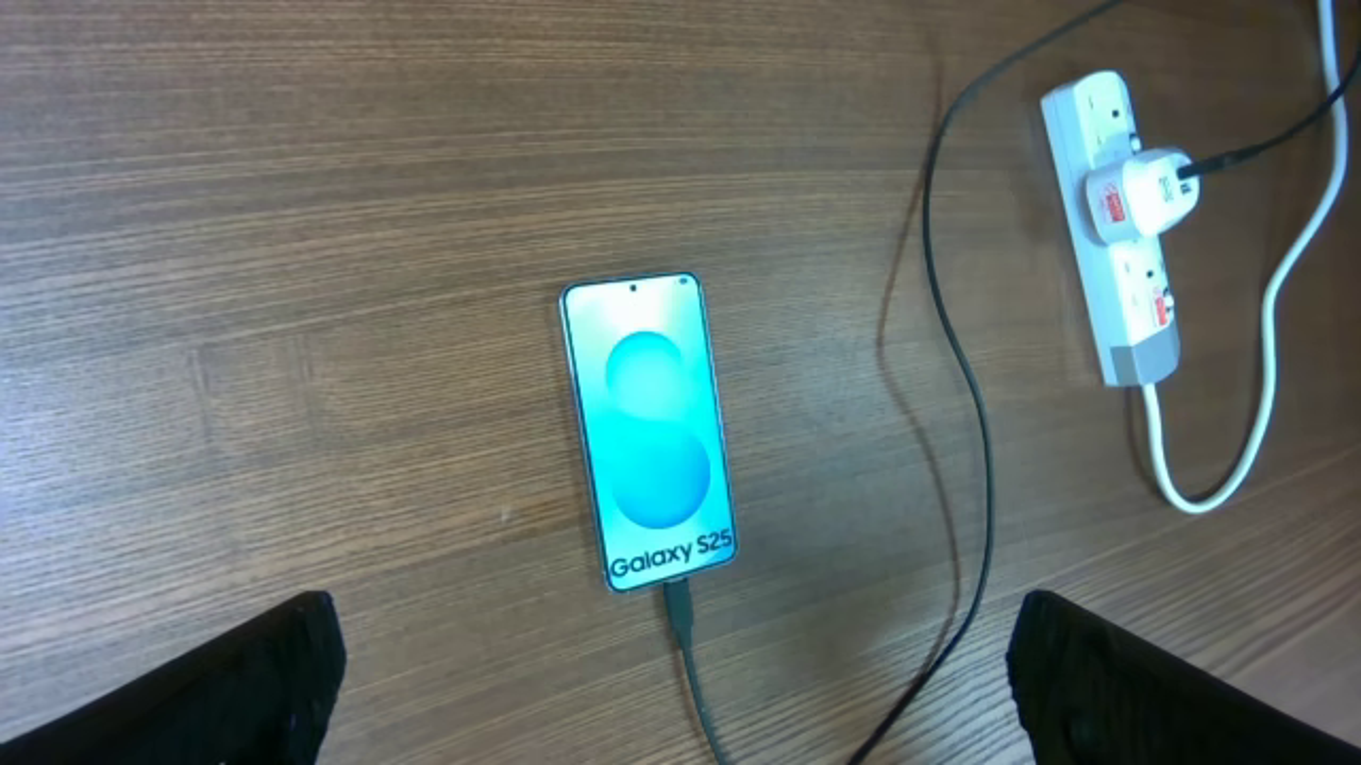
real length of the phone (meters):
0.145
breadth of the phone (meters):
0.068
